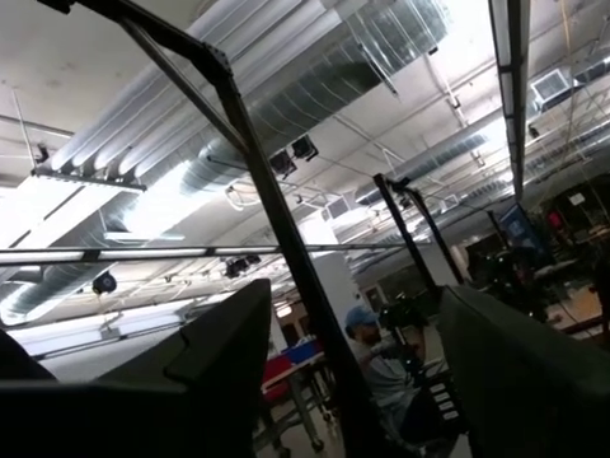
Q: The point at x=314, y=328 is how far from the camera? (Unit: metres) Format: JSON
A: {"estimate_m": 0.729}
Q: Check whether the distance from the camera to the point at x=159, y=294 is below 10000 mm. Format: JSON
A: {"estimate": true}
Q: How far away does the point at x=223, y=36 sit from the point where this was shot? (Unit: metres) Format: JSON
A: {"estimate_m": 1.997}
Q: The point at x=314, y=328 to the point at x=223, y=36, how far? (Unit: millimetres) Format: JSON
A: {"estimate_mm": 1733}
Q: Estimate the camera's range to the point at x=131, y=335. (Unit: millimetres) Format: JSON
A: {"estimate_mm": 5826}
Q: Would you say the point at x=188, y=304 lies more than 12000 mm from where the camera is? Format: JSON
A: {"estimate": false}
